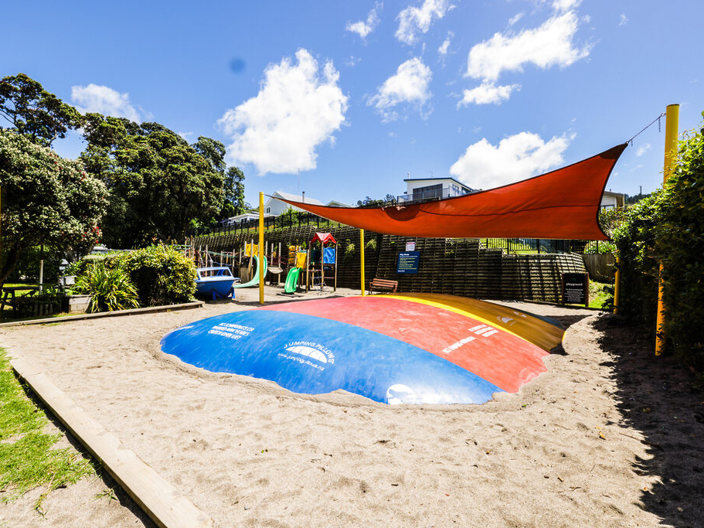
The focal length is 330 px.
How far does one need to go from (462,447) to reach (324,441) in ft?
3.42

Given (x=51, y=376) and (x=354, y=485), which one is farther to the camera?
(x=51, y=376)

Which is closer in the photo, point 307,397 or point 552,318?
point 307,397

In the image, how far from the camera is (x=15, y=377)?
371 cm

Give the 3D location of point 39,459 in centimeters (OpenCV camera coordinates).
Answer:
(-205, 128, 217)

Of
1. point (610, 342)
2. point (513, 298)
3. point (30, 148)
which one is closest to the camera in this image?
point (610, 342)

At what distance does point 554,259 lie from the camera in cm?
1113

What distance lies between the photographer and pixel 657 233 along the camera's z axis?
3.94m

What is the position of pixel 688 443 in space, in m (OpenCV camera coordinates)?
(2.53, 1.35, 2.45)

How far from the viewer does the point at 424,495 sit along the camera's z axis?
1.93m

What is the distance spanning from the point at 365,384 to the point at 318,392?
49 centimetres

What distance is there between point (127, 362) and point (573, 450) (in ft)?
16.7

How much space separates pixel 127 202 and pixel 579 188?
25090mm

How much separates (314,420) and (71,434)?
185 centimetres

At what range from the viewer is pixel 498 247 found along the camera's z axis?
13042 millimetres

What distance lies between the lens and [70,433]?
2.53 metres

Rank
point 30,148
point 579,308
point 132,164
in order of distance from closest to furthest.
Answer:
point 30,148 → point 579,308 → point 132,164

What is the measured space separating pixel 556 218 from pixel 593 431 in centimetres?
498

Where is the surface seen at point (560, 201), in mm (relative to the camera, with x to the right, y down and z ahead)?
(3657, -1094, 5725)

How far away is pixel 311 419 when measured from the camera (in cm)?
288

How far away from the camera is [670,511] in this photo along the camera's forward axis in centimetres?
177

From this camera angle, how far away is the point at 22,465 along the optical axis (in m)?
2.09

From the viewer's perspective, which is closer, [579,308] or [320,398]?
[320,398]
